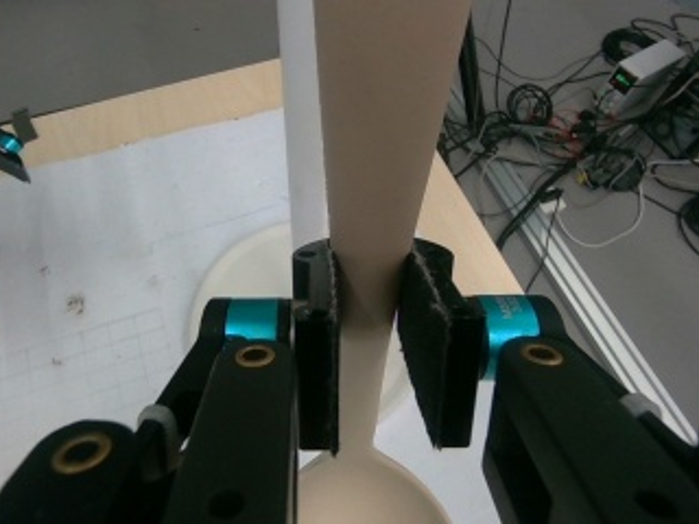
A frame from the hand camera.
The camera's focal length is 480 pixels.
Which is the far one, point <22, 276> or point <525, 156>?
Answer: The farther one is point <525, 156>.
From the camera, how far is point <75, 195>?
Answer: It's about 482 millimetres away.
For this image, determine the depth of point <553, 84>.
Answer: Point <553, 84> sits about 1597 millimetres away.
